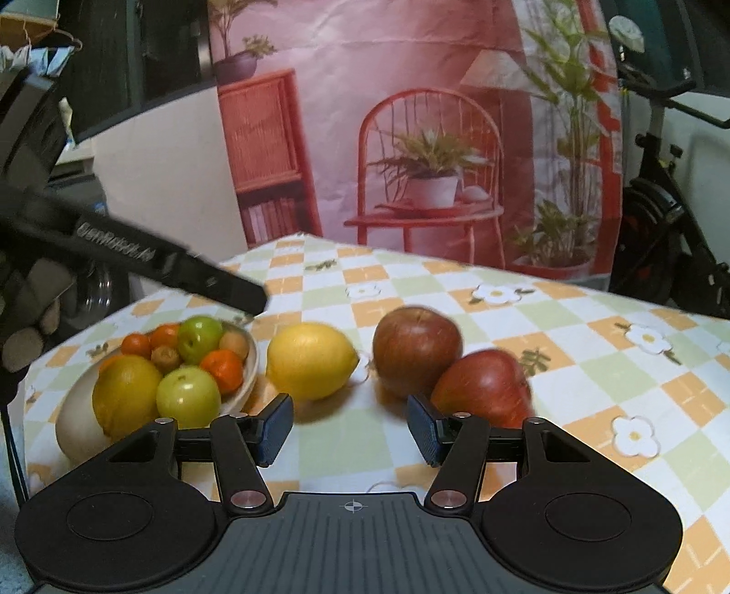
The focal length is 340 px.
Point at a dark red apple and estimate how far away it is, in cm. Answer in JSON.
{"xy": [485, 384], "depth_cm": 15.7}
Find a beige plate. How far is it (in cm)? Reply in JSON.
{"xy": [80, 436], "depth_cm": 20.4}
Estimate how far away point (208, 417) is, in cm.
20.4
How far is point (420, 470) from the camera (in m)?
0.179
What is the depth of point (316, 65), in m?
0.676
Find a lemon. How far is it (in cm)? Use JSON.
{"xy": [313, 359], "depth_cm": 21.8}
